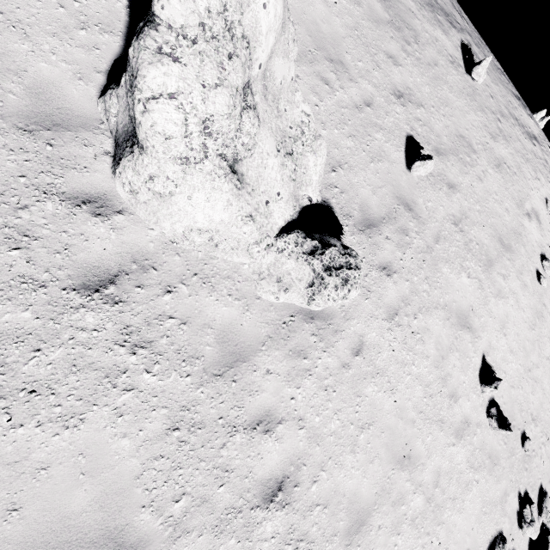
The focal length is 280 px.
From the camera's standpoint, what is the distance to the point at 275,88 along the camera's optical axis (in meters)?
4.29

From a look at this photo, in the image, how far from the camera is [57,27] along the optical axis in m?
3.83

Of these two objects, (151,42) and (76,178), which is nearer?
(151,42)

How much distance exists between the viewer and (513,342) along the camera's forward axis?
32.2ft

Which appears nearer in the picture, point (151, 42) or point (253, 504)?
point (151, 42)

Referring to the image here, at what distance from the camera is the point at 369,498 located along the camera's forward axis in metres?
5.45

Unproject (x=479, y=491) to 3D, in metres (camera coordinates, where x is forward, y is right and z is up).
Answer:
(7.63, 5.69, -6.02)

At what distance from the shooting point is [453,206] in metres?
8.52

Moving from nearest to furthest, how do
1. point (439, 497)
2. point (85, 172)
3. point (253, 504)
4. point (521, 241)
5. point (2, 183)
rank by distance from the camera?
point (2, 183) < point (85, 172) < point (253, 504) < point (439, 497) < point (521, 241)

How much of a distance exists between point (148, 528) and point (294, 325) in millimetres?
3389

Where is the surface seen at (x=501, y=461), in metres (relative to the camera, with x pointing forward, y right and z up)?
(8.47, 6.97, -5.73)

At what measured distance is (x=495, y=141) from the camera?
35.1 feet

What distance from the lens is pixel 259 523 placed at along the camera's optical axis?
4203 millimetres

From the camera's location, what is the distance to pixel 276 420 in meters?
4.61

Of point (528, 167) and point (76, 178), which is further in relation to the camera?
point (528, 167)

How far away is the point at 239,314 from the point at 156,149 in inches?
104

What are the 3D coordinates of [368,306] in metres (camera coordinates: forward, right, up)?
(6.11, 2.07, -0.70)

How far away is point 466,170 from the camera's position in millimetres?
9172

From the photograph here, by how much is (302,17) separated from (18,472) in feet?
30.4

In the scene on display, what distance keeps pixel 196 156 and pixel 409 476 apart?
25.2 feet

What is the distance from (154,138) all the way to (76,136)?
160cm

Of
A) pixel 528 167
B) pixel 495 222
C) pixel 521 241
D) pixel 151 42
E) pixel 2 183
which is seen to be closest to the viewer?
pixel 151 42

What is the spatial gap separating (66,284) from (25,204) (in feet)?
3.50
